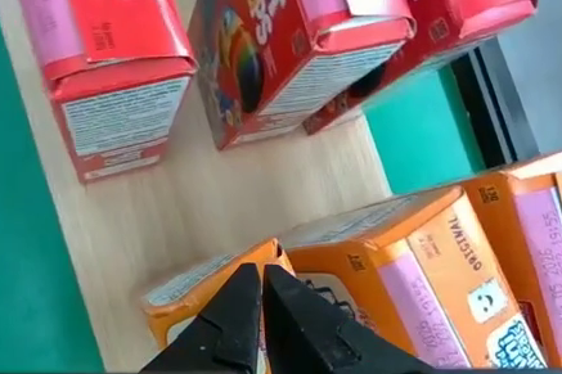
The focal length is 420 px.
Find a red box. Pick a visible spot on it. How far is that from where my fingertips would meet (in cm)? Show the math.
Where the fingertips would meet: pixel (269, 291), depth ≈ 10.9 cm
Red box: pixel (108, 39), depth ≈ 10.9 cm
Forward = object depth − fingertip depth = 10.9 − 10.9 = 0.0 cm
Right of the fingertips ≈ -4.2 cm
Down from the fingertips ≈ -6.6 cm
Straight-line distance = √(forward² + right² + down²) = √(0.0² + (-4.2)² + (-6.6)²) = 7.8 cm
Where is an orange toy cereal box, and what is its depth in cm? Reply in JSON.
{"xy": [540, 201], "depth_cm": 13.6}
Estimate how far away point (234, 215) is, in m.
0.241
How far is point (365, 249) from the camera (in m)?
0.125
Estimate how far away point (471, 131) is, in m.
0.348
